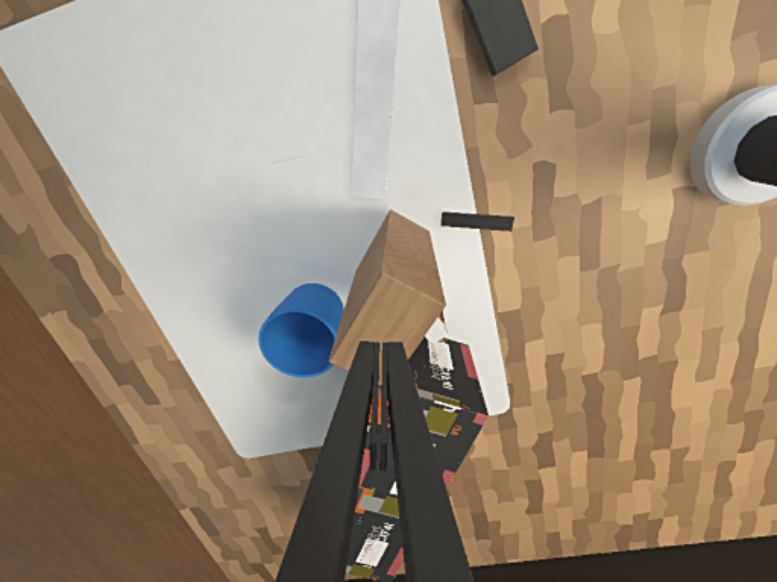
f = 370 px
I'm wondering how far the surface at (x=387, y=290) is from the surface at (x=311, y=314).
About 12.7cm.
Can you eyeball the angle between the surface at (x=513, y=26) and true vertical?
About 90°.
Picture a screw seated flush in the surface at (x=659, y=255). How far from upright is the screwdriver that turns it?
About 0°.
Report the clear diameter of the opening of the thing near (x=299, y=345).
About 6.6cm.
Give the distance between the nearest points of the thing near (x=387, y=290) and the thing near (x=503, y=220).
About 1.1cm.
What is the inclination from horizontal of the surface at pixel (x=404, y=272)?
About 90°.
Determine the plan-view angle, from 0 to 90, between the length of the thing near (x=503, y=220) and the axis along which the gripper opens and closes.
About 2°.
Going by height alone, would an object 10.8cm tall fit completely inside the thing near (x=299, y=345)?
No.
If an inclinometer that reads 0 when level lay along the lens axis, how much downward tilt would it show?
About 65°.
